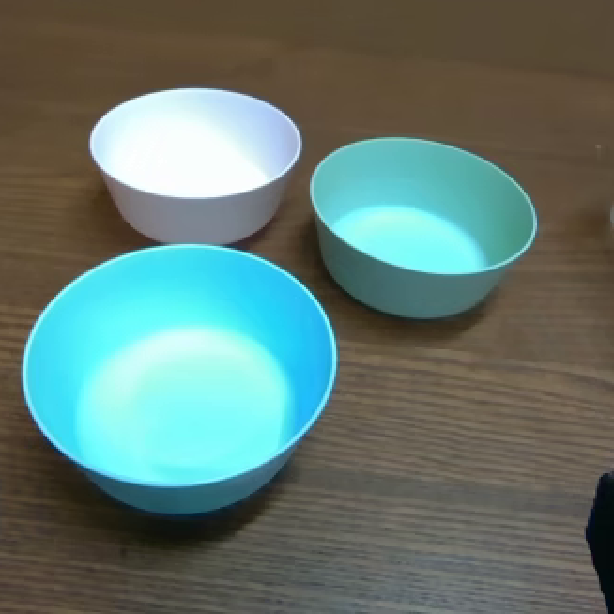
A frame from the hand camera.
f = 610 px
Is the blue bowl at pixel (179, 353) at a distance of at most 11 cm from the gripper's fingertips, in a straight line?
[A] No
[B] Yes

[A]

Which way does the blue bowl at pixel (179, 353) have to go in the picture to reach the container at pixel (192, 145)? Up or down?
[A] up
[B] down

[A]

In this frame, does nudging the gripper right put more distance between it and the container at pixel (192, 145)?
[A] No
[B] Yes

[B]

